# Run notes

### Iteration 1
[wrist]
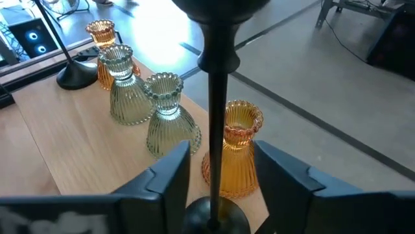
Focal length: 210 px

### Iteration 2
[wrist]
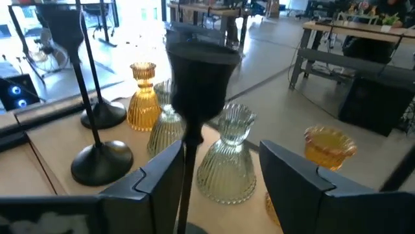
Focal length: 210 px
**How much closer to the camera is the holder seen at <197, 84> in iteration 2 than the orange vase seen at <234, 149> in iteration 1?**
11 cm

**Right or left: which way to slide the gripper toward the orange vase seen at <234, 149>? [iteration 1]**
Right

